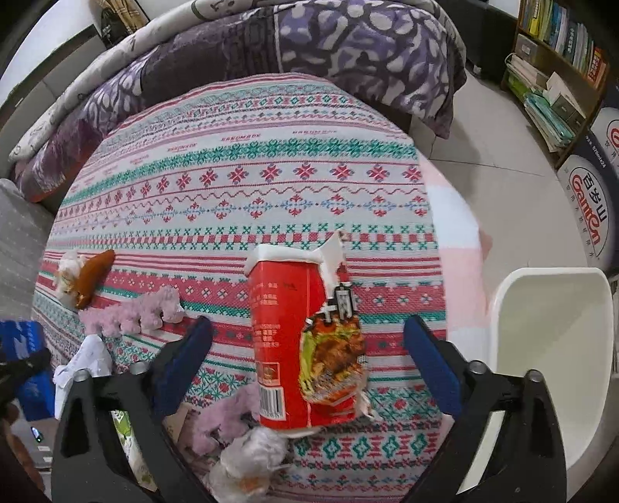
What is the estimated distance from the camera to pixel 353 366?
96 mm

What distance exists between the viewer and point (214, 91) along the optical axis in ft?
0.856

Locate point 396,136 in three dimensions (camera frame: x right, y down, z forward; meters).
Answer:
(0.079, -0.106, 0.189)

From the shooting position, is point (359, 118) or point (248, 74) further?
point (248, 74)

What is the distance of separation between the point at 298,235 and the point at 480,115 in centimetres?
81.9

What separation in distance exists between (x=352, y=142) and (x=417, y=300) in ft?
0.450

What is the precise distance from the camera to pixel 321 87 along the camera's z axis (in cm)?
23.9

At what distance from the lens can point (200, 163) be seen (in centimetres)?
19.8

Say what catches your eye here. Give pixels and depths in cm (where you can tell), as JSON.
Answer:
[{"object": "pink fuzzy strip", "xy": [135, 309], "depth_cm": 14.7}, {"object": "plastic wrap wad", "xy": [252, 456]}, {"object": "purple blanket", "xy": [309, 42]}, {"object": "torn red food carton", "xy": [302, 341], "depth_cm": 9.8}, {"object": "peel", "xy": [92, 277]}, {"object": "white bin", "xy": [549, 348]}]

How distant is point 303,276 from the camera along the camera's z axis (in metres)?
0.115

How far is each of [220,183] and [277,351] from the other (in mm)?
149

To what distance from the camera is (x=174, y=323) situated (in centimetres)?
14.4

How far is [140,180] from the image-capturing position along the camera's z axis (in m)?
0.209

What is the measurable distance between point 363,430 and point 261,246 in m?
0.121

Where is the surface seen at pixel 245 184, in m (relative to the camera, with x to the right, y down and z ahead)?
(-0.052, -0.055, 0.183)

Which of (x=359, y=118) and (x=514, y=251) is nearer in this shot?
(x=359, y=118)

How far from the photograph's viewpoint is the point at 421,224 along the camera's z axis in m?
0.152
